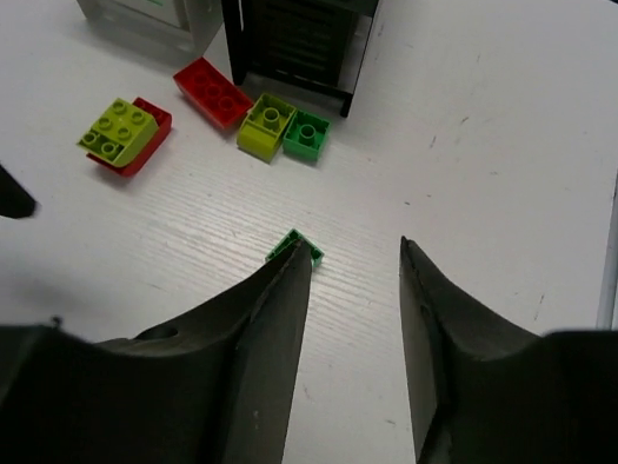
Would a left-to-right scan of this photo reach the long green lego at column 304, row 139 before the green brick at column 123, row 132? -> no
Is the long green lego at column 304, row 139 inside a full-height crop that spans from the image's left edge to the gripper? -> yes
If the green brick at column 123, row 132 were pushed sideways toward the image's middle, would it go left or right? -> right
